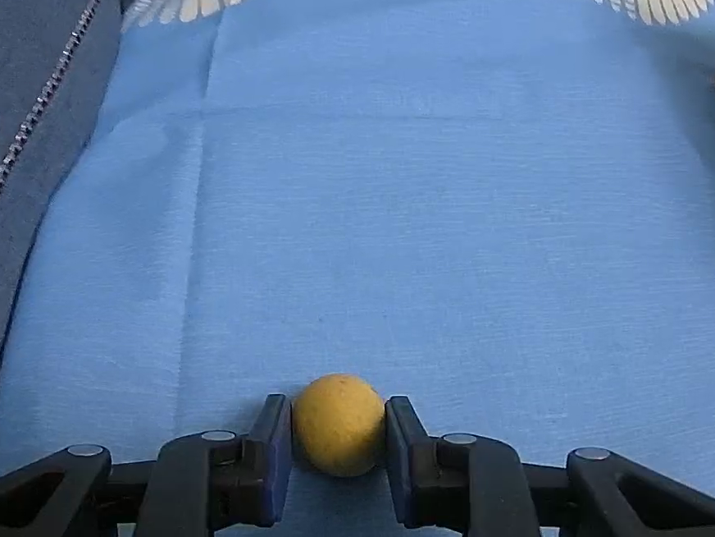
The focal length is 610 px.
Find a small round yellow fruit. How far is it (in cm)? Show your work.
Location: (338, 412)
Opposite edges: (338, 374), (338, 476)
Apparent size = 476 - 374 = 102 px
Real size ~ 2.6 cm
Distance = focal length * real size / apparent size = 610 * 2.6 / 102 = 15.5 cm
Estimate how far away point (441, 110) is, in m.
0.277
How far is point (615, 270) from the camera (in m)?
0.221
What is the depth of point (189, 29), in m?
0.330
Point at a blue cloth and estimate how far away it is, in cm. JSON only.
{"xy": [461, 190], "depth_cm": 24.3}
